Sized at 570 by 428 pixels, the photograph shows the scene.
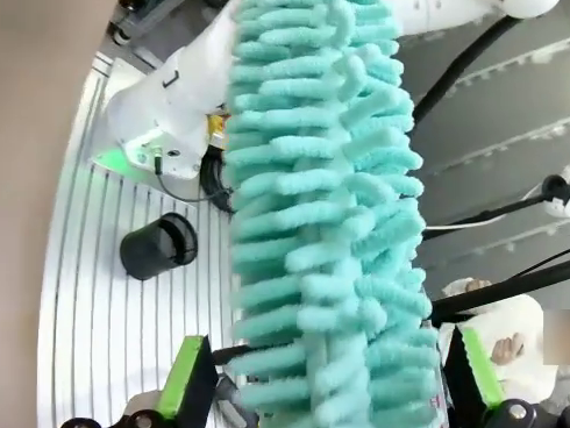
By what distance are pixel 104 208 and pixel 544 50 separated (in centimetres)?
248.8

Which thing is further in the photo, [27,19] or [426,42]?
[426,42]

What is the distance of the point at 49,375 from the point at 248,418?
12.25 inches

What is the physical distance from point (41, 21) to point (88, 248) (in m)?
0.318

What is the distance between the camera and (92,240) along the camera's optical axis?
0.509 metres

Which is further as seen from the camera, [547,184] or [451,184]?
[451,184]

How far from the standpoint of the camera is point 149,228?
52.2 cm

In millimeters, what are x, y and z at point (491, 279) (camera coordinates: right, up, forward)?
(1035, -324, 1915)

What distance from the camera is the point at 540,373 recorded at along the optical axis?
1.076 meters

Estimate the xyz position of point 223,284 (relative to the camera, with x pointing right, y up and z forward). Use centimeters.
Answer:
(-10.2, -11.5, 68.3)

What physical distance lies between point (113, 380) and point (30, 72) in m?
0.394

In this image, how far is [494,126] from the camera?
82.71 inches

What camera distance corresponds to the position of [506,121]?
2069 mm

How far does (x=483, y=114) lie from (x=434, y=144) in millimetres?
338

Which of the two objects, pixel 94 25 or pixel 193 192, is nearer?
pixel 94 25

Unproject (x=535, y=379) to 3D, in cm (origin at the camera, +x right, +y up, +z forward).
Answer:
(77.7, -51.4, 107.4)

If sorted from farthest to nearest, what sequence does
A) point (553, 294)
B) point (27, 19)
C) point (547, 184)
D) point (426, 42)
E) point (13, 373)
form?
point (426, 42), point (553, 294), point (547, 184), point (27, 19), point (13, 373)

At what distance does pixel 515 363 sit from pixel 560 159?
4.263 feet

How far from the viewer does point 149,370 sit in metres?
0.510

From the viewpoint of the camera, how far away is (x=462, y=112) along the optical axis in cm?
222.2

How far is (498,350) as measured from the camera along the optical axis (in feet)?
3.766

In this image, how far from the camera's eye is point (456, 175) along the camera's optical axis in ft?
7.153

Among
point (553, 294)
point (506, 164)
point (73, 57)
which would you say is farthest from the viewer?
point (506, 164)
